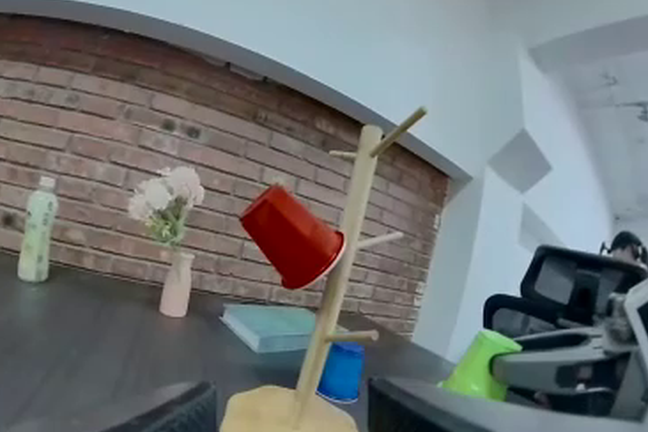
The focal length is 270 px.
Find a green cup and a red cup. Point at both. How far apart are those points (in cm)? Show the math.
Green cup: pixel (470, 379), depth ≈ 20.6 cm
Red cup: pixel (305, 246), depth ≈ 21.4 cm
Gap in the image plane ≈ 19.9 cm
Depth gap = 21.4 − 20.6 = 0.8 cm
Total distance = √(gap in the image plane² + depth gap²) = √(19.9² + 0.8²) = 19.9 cm
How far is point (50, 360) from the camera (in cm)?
24.6
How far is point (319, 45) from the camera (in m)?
0.673
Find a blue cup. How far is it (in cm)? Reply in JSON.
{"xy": [344, 367], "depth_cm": 36.0}
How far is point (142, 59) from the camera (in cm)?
61.9
